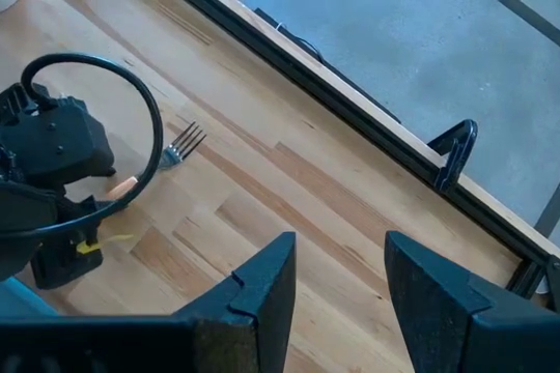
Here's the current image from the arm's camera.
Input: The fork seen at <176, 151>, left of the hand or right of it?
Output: Left
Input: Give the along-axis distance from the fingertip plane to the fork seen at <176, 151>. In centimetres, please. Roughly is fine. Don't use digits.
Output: Twenty-nine centimetres
